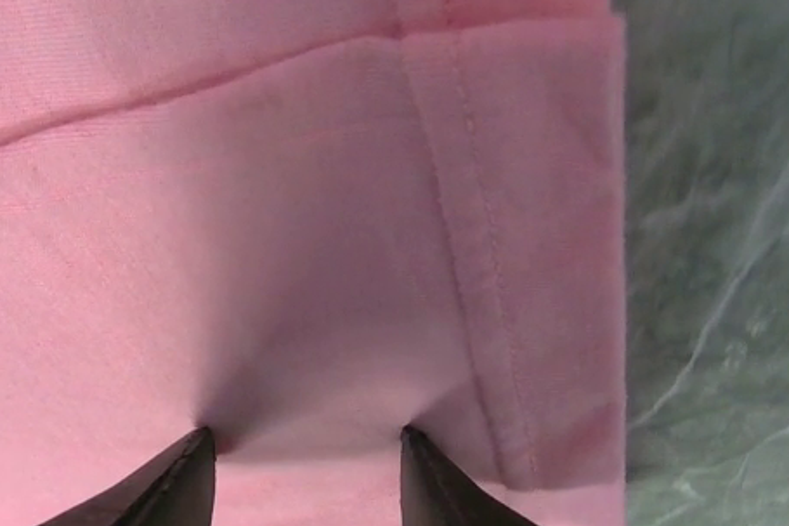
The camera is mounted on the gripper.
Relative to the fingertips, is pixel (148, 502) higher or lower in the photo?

lower

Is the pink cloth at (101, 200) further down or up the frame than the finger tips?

up

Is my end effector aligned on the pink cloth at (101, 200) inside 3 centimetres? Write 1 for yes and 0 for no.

0

